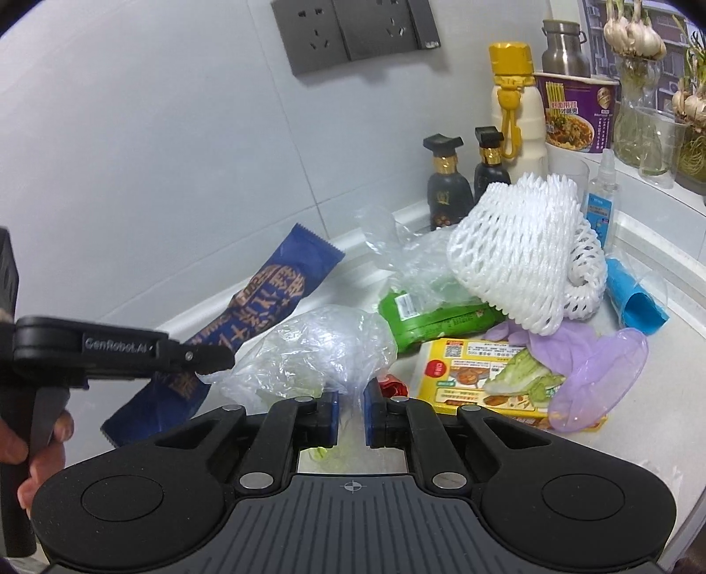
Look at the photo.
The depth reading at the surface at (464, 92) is 29.9 centimetres.
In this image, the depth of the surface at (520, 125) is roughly 27.8 centimetres.
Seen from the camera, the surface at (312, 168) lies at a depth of 28.3 centimetres.
